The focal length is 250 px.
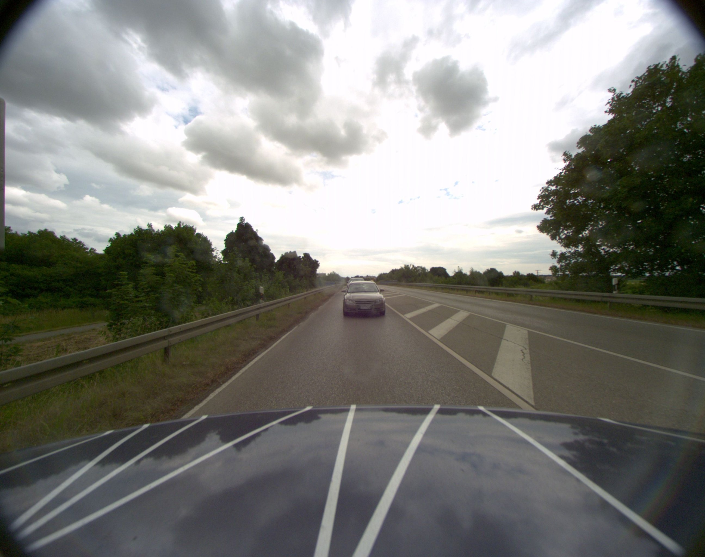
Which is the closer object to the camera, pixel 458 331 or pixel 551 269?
pixel 458 331

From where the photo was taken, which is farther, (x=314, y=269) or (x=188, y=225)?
(x=314, y=269)

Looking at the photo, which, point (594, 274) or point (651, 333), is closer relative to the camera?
point (651, 333)

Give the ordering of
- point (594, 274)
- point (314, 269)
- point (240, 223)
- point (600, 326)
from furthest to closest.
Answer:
1. point (314, 269)
2. point (240, 223)
3. point (594, 274)
4. point (600, 326)

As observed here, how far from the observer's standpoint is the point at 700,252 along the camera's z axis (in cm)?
800

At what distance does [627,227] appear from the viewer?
10.00 metres

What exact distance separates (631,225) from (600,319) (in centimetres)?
418

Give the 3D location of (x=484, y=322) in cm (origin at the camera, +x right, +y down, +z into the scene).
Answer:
(453, 143, 856)

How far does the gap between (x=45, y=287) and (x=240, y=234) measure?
2365 cm

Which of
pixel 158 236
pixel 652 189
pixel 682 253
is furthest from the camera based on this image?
pixel 158 236

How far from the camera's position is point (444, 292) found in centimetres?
2406

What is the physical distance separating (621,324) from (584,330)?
2.15 metres

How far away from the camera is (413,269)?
189 ft

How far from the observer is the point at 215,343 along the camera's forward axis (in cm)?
591

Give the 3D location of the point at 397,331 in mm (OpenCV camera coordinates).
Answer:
(1342, 1544, 7684)

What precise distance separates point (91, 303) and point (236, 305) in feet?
95.0

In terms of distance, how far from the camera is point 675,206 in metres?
8.31

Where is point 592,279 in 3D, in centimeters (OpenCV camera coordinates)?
(1139, -10, 1183)

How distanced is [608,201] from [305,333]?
41.1 feet

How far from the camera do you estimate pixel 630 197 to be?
8.78 m

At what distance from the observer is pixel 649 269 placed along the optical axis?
33.8 feet

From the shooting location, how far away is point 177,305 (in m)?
6.84

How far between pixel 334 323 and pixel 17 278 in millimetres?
37930
